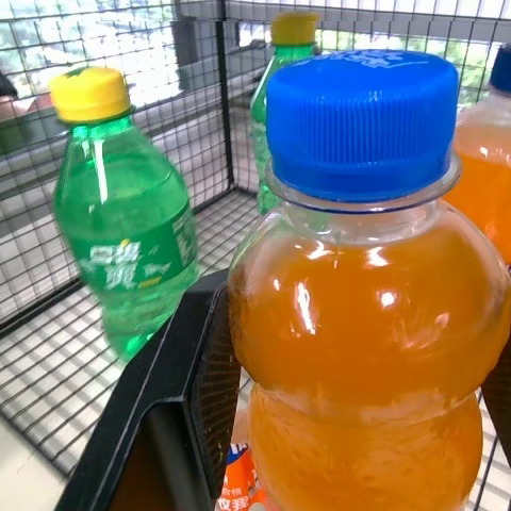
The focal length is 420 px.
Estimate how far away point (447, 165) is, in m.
0.065
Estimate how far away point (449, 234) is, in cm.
7.0
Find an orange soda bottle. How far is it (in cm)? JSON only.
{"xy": [371, 318], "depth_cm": 6.6}
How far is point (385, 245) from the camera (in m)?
0.067
